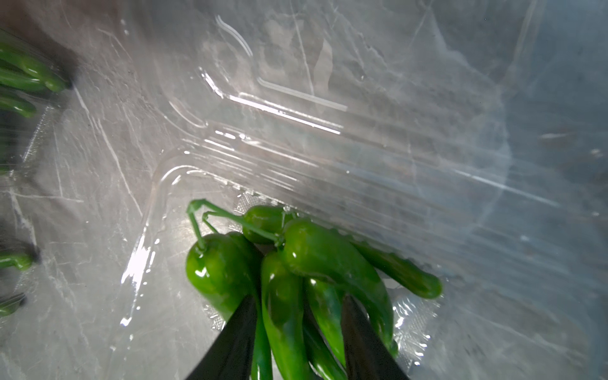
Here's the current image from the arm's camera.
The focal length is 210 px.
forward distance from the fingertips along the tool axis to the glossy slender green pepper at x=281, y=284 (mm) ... 8
